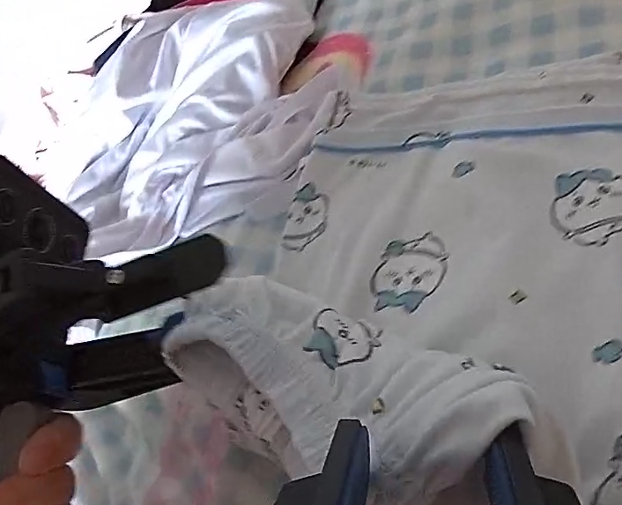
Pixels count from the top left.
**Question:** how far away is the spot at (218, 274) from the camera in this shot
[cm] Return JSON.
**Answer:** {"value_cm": 18.1}

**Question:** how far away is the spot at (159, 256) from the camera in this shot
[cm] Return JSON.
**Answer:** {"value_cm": 18.4}

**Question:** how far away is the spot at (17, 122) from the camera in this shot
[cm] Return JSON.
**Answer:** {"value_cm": 60.3}

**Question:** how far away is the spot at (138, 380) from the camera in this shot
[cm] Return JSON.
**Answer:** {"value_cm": 24.3}

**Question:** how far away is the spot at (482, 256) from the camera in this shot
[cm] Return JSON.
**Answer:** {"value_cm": 20.7}

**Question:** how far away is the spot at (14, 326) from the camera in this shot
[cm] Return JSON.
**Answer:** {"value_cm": 16.7}

